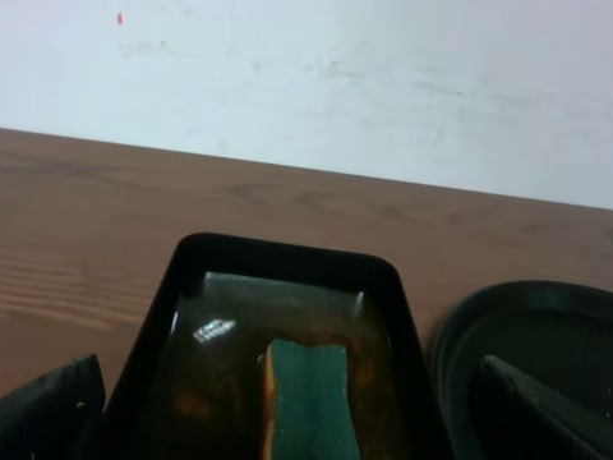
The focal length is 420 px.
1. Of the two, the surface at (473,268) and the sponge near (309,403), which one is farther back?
surface at (473,268)
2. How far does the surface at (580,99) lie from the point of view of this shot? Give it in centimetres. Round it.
59
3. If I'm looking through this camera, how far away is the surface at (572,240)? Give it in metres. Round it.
0.57
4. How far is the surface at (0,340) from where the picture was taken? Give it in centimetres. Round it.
27
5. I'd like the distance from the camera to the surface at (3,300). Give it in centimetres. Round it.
30
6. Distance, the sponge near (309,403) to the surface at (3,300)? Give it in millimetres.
245
